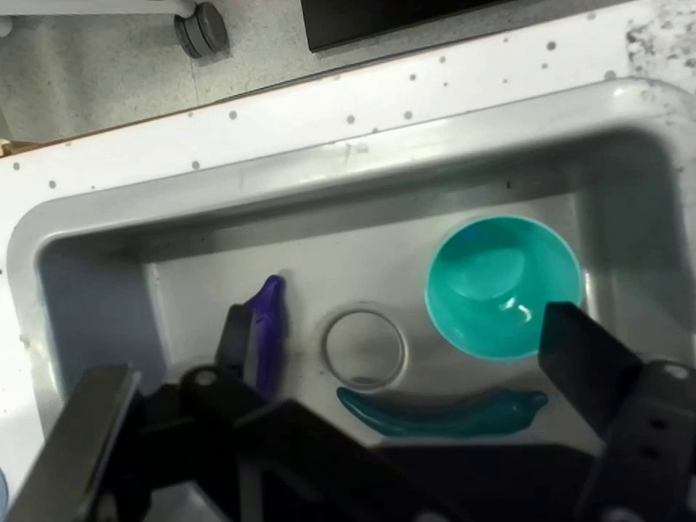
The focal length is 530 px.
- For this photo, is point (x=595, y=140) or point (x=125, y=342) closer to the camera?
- Point (x=595, y=140).
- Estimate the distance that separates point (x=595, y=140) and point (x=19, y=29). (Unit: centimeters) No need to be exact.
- 93 centimetres.
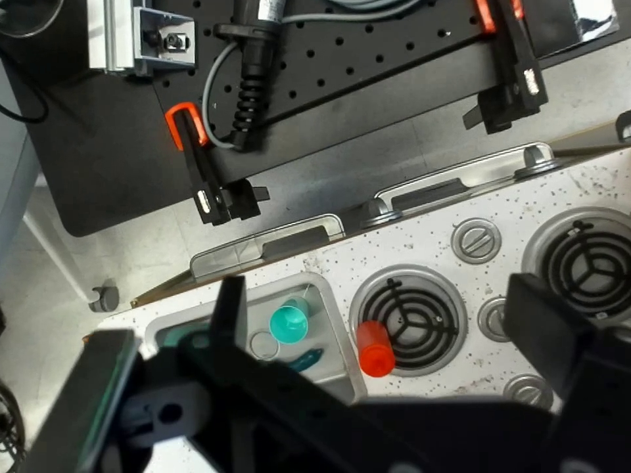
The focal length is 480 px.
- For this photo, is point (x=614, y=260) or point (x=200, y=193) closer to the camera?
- Point (x=200, y=193).
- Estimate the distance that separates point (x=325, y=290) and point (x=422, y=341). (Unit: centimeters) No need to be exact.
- 13 centimetres.
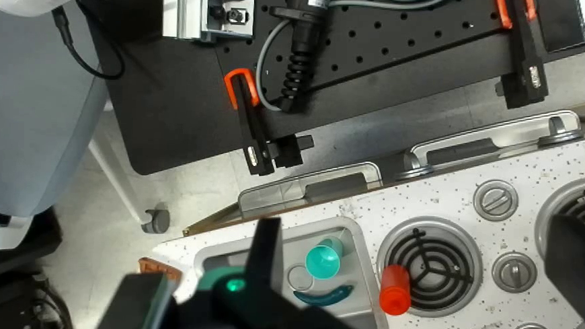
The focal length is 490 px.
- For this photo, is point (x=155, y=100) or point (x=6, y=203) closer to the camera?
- Point (x=155, y=100).
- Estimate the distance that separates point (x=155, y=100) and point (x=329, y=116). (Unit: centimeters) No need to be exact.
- 20 centimetres.
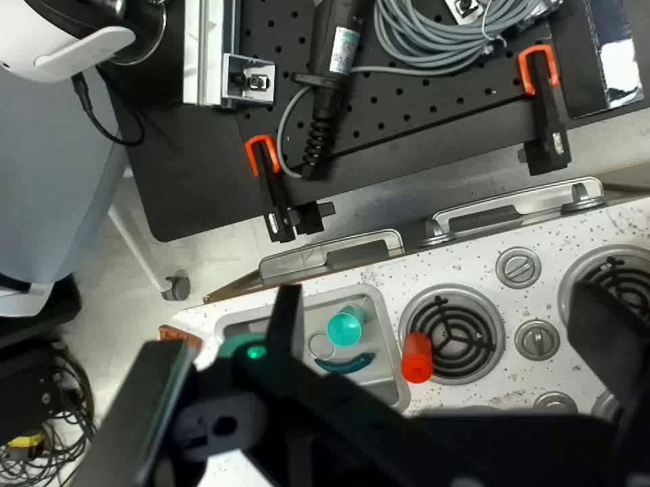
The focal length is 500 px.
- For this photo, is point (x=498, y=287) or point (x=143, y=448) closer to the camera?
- Point (x=143, y=448).
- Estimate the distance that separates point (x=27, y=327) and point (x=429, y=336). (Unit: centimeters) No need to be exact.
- 124 centimetres.
